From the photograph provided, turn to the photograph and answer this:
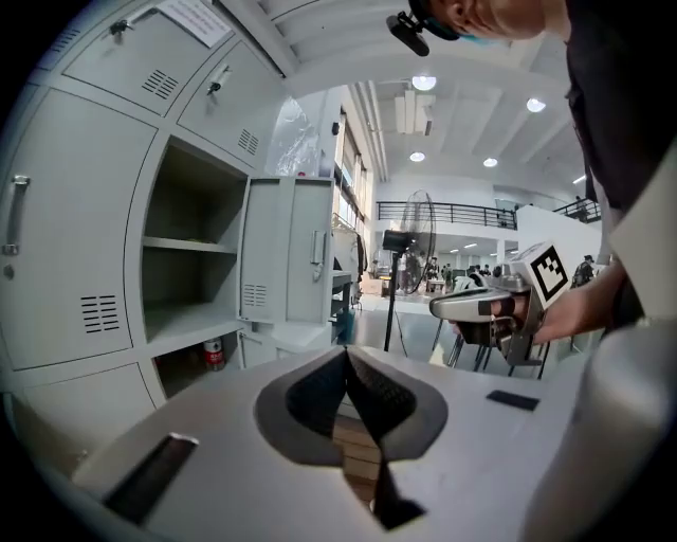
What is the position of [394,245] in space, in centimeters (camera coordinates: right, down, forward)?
(38.1, -18.3, 112.7)

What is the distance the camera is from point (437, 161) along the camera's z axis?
15.507 feet

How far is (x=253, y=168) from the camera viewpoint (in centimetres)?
40.1

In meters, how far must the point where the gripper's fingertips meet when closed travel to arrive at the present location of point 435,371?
0.059

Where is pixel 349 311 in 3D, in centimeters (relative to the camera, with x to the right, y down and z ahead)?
(8.6, 46.2, 173.4)

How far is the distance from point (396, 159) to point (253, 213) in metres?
6.790

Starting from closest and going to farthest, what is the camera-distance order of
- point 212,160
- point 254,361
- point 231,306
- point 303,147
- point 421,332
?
point 212,160
point 254,361
point 231,306
point 303,147
point 421,332

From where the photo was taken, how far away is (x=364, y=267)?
266.6 cm

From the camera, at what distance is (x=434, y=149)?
4265 millimetres

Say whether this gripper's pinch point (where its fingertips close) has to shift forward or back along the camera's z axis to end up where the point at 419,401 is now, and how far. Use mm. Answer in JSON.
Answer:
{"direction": "back", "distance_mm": 62}

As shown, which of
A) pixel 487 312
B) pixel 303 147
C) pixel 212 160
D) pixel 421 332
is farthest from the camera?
pixel 421 332

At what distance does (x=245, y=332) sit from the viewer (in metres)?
0.408

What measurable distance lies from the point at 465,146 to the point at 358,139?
3.673m

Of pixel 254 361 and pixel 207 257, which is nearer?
pixel 254 361

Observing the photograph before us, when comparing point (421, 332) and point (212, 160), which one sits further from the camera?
point (421, 332)

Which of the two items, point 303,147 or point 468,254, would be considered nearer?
point 303,147

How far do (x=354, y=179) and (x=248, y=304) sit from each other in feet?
16.287

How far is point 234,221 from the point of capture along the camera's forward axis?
480 mm

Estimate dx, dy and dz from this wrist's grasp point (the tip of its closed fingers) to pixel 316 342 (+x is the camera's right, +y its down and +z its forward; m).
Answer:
(-0.130, 0.300, 0.624)

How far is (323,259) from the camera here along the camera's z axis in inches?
16.84

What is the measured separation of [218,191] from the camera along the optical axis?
0.488m

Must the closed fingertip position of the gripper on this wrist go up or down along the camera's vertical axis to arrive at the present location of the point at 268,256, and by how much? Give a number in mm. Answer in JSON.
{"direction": "up", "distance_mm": 90}

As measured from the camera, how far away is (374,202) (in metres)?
5.700

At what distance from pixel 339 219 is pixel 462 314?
2.165 metres

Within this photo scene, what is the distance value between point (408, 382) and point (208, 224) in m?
0.767

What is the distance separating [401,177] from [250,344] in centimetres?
681.3

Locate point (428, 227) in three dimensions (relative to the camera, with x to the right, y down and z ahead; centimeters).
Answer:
(48.3, -23.9, 80.9)
